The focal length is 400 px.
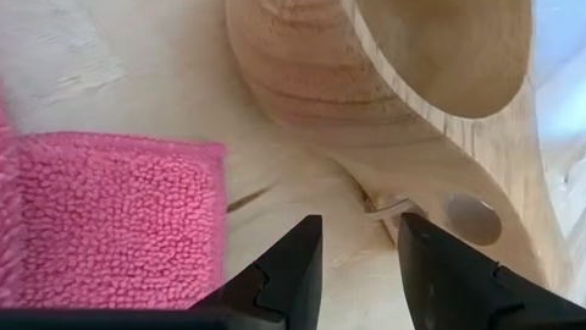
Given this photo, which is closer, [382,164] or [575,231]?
[382,164]

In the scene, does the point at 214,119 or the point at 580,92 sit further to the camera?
the point at 580,92

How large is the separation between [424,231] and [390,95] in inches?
1.28

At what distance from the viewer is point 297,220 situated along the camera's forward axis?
0.463 ft

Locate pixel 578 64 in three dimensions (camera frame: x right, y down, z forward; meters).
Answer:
(0.219, -0.077, 0.288)

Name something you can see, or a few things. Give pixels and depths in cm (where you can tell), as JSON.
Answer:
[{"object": "pink cloth", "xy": [104, 219], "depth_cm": 10.9}, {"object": "handle", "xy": [482, 219]}]

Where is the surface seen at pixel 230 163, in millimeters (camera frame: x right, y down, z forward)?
(-20, -1, 131)

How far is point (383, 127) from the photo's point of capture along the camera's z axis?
0.101 metres

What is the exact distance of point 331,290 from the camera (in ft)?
0.478

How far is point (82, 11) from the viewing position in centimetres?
11.4

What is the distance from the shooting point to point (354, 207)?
15.6 cm

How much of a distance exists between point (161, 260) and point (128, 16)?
0.239 feet

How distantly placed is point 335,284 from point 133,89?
9.6 centimetres

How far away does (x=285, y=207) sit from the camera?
14.0 cm

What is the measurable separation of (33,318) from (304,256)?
49 millimetres

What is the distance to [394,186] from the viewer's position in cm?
13.2

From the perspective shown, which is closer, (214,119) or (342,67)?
(342,67)

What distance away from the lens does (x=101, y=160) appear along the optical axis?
4.36 inches
